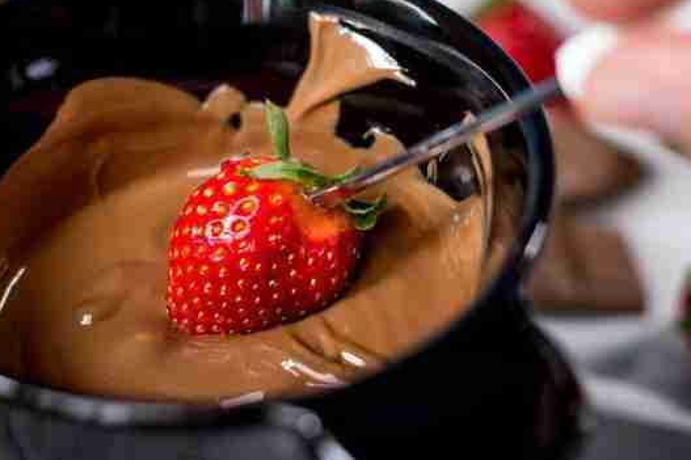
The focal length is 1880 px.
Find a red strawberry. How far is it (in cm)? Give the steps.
Location: (260, 244)
Endpoints: (171, 317), (331, 181)
Size in pixels = sqrt((331 - 171)**2 + (317 - 181)**2) = 210 px
True size ~ 3.2 cm
Distance = focal length * true size / size in pixels = 1880 * 3.2 / 210 = 28.6 cm
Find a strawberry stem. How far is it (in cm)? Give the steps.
Location: (308, 172)
Endpoints: (268, 133), (375, 223)
Size in pixels = sqrt((375 - 268)**2 + (223 - 133)**2) = 140 px
True size ~ 2.2 cm
Distance = focal length * true size / size in pixels = 1880 * 2.2 / 140 = 29.5 cm
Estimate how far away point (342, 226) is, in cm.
29.3
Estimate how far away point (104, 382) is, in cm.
28.2
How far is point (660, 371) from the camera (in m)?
0.395
